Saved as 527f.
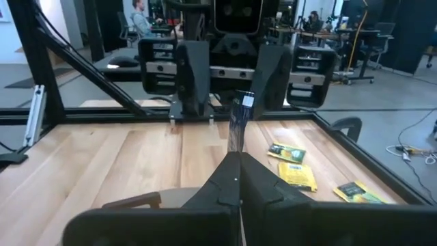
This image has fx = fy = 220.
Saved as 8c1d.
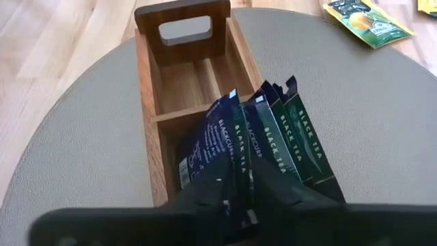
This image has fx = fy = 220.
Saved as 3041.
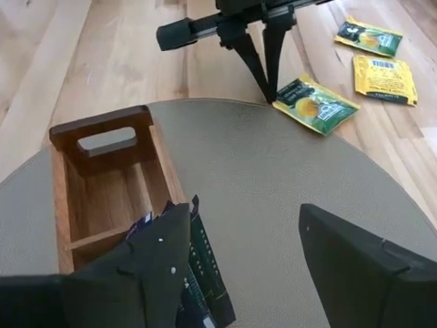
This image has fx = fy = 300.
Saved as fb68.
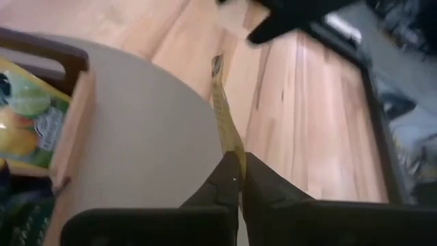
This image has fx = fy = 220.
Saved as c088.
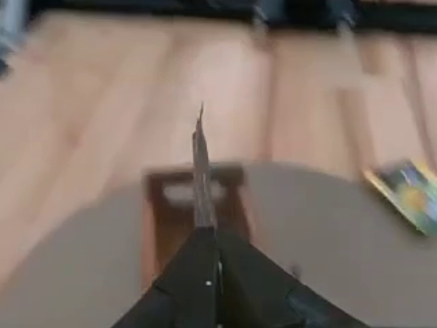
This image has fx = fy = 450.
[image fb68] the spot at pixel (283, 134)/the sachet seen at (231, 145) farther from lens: spot at pixel (283, 134)
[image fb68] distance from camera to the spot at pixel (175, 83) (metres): 0.252
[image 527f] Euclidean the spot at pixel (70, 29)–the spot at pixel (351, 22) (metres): 5.627
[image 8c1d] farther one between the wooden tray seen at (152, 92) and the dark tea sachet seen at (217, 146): wooden tray
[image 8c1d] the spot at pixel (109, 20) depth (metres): 0.247
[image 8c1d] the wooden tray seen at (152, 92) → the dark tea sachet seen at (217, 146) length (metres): 0.061
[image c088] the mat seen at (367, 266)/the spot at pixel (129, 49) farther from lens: spot at pixel (129, 49)
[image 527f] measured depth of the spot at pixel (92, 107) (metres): 0.651
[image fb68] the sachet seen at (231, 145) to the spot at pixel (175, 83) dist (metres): 0.160
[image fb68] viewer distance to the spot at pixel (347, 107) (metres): 0.398
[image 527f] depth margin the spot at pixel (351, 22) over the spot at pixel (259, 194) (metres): 3.964
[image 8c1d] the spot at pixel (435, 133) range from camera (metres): 0.176
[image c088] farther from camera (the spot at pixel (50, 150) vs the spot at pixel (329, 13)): spot at pixel (329, 13)
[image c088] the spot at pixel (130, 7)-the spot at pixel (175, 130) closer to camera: spot at pixel (175, 130)
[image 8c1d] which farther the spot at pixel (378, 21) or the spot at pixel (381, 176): spot at pixel (378, 21)
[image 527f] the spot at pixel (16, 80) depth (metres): 3.632
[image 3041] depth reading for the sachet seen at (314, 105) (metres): 0.301
